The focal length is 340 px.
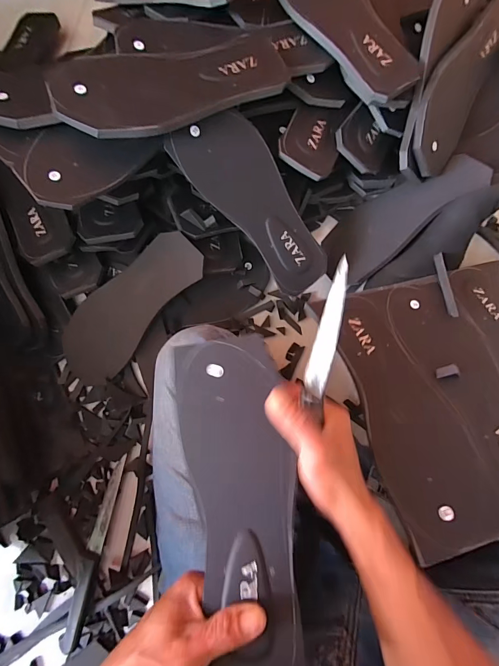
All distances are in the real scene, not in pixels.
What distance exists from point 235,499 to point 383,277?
1.112 ft

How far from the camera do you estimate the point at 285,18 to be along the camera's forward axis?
422 millimetres

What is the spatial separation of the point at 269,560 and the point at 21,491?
1.213 feet

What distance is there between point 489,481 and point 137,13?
0.691 meters

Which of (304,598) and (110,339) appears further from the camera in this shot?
(110,339)

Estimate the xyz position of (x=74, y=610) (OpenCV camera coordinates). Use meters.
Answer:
(-0.237, 0.374, 0.457)

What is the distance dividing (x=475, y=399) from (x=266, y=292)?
29.8 centimetres

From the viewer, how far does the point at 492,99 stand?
0.504m

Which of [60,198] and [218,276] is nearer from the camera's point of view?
[60,198]

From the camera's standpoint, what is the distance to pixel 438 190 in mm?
474

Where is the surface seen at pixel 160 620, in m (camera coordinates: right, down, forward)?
(-0.066, 0.212, 0.249)

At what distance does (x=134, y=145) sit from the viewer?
1.215 feet

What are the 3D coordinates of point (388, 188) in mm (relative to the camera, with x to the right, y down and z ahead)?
(207, -215, 503)

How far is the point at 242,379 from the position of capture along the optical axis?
306 millimetres

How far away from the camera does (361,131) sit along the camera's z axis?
442 millimetres

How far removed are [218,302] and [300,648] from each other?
0.394m

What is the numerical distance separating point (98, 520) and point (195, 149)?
20.14 inches

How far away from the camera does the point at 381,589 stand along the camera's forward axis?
268 millimetres

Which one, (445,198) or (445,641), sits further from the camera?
(445,198)

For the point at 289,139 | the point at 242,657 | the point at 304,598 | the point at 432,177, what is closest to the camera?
the point at 242,657

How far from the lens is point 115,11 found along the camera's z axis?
450mm

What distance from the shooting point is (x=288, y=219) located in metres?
0.430

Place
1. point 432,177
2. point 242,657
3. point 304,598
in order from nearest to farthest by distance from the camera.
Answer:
point 242,657 → point 304,598 → point 432,177
